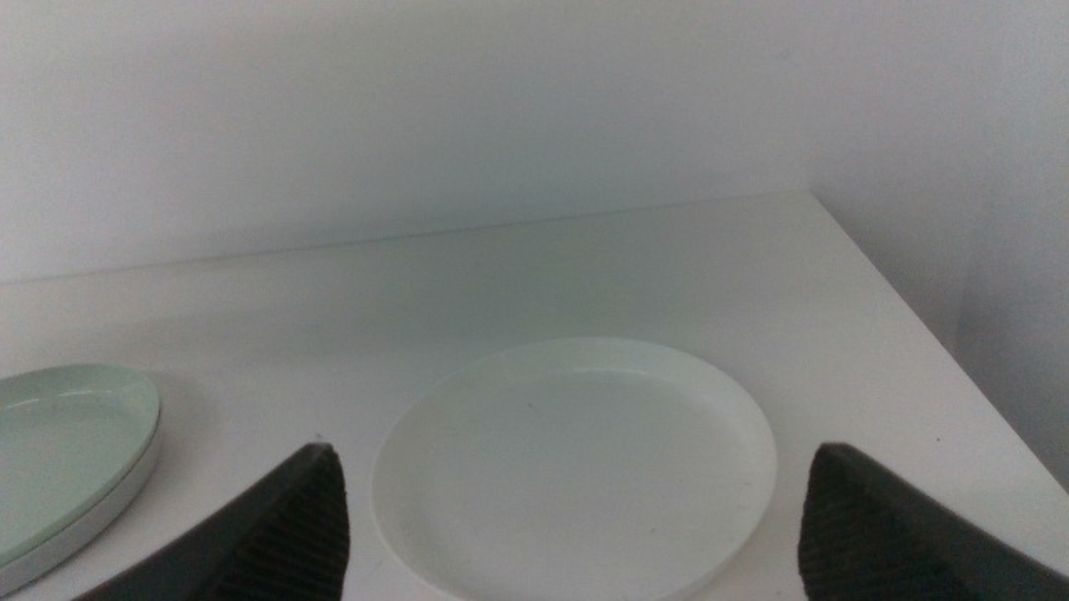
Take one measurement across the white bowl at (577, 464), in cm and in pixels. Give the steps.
Real size ≈ 18.2 cm
Opposite edges: (374, 469), (777, 469)
Apparent size = 777 - 374 = 403 px
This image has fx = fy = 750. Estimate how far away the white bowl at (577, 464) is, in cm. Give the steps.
Depth = focal length × real size / apparent size = 750 × 18.2 / 403 = 33.9 cm
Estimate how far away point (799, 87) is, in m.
0.590
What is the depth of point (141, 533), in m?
0.363
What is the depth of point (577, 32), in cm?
56.9
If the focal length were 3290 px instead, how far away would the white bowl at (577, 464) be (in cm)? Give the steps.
Depth = focal length × real size / apparent size = 3290 × 18.2 / 403 = 148.6 cm
